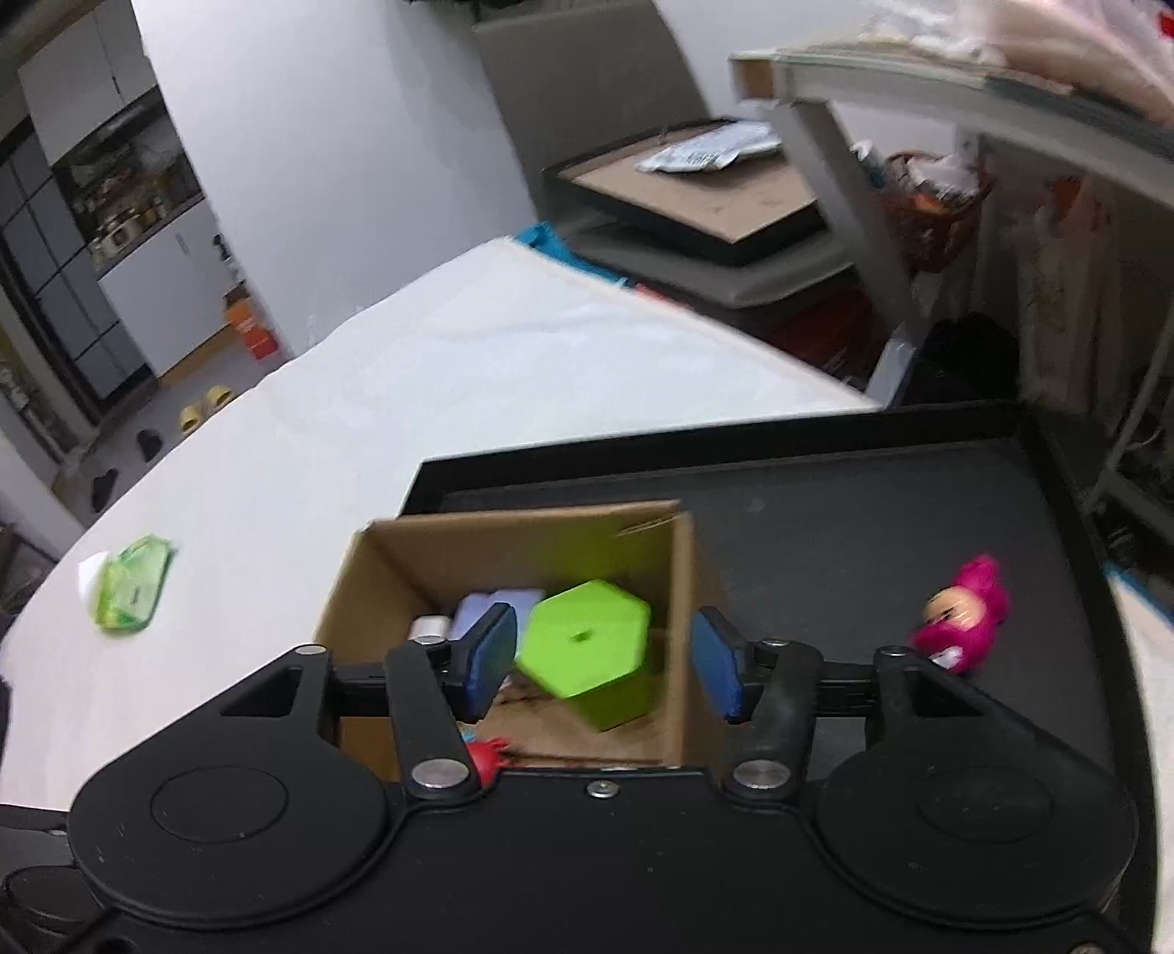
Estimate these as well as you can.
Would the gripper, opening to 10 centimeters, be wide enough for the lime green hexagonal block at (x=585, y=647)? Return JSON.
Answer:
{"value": true}
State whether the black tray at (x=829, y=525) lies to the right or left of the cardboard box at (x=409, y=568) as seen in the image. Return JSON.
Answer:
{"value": "right"}
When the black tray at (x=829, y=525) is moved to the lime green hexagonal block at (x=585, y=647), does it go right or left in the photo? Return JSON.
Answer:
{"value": "left"}
